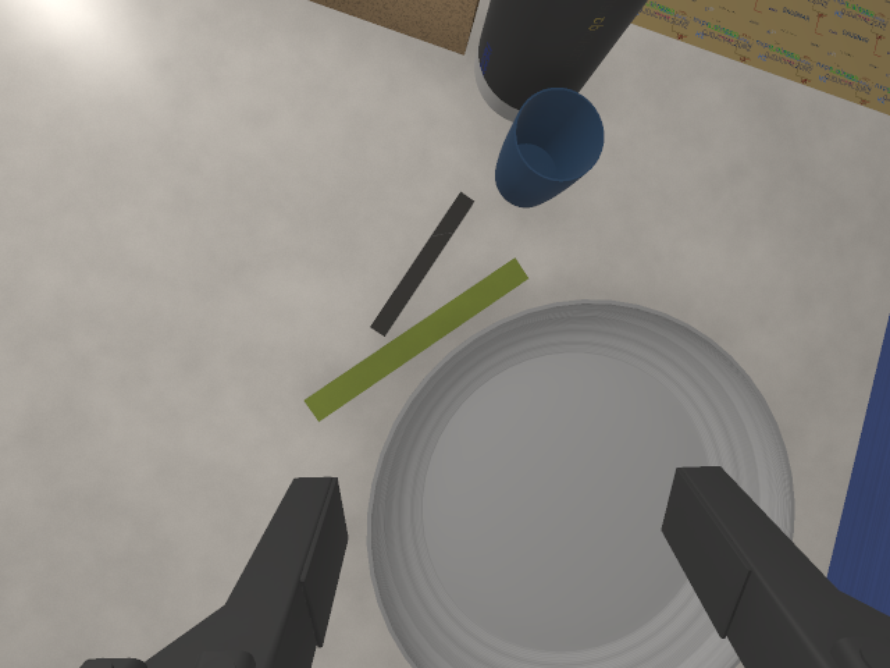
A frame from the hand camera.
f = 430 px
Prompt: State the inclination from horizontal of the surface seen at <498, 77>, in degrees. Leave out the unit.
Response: 90

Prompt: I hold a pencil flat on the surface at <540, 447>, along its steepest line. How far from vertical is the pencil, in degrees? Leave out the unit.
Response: 90

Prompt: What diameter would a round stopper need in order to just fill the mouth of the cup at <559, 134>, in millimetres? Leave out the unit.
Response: 46

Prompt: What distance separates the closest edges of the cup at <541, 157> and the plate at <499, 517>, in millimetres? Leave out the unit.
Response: 61

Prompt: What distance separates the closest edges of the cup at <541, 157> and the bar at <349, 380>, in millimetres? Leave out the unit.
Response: 33

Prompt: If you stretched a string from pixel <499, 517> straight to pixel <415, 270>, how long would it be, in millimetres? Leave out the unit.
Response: 166

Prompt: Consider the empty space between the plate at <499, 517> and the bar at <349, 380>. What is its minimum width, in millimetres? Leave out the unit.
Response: 16

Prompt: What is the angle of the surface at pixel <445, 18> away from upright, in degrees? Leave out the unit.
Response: 0

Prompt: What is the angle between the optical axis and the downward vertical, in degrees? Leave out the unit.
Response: 6

